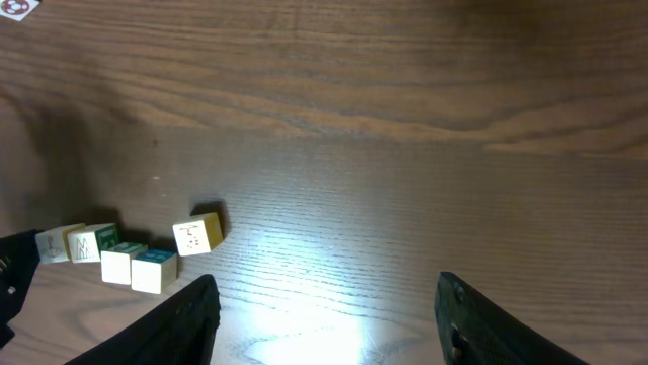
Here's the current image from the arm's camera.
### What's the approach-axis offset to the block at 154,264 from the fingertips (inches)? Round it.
7

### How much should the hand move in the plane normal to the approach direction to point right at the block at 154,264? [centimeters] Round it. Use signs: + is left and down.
+15, +12

